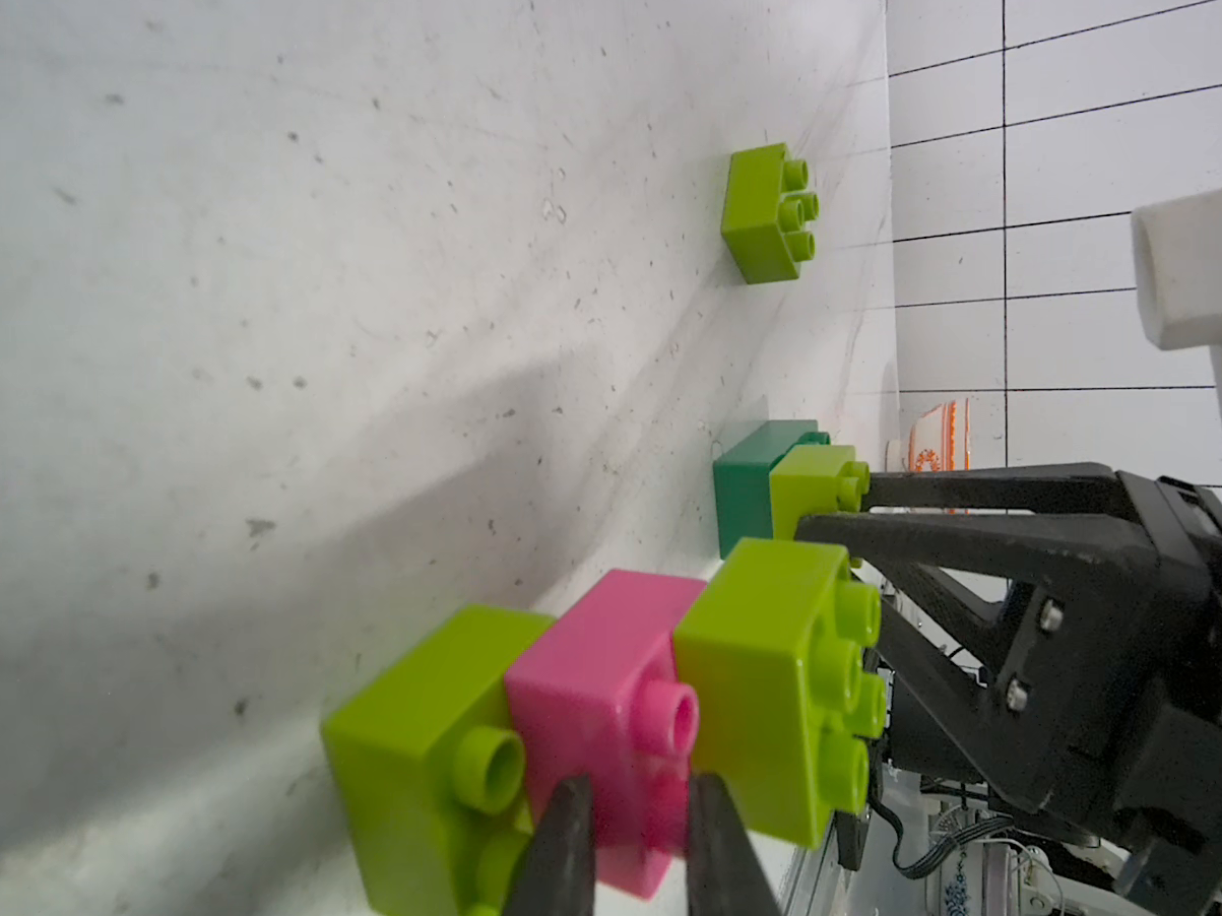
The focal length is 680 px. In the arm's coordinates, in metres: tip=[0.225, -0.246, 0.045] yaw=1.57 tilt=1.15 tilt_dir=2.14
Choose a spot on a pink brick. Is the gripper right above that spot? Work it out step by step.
Pink brick: pixel (593, 681)
Spot straight below the gripper: (611, 803)
Gap right in the picture ~ -0.005 m
Gap up in the picture ~ 0.017 m
Picture right, in the arm's axes = (cos(yaw), sin(yaw)) = (cos(1.57), sin(1.57)) = (0.001, 1.000)
Picture up, in the arm's axes = (-sin(yaw), cos(yaw)) = (-1.000, 0.001)
Move = gap right * picture right + gap up * picture up = -0.005 * (0.001, 1.000) + 0.017 * (-1.000, 0.001) = (-0.017, -0.005) m
Goal = tip + move = (0.225, -0.246) + (-0.017, -0.005) = (0.208, -0.251) m
Length of the move = sqrt((-0.017)**2 + (-0.005)**2) = 0.018 m
Lined up (within 0.02 m)? 0.018 < 0.02, so yes
